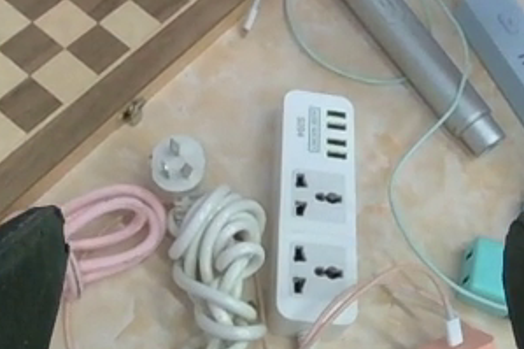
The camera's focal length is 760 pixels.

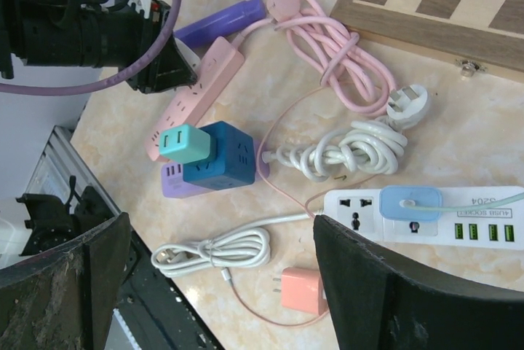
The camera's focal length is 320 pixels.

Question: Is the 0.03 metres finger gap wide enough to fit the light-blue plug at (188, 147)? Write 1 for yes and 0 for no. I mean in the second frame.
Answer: 0

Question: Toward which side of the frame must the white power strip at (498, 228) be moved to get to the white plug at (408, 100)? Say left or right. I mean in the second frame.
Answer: Left.

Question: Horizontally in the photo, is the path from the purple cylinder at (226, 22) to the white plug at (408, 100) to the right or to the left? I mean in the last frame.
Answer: Right.

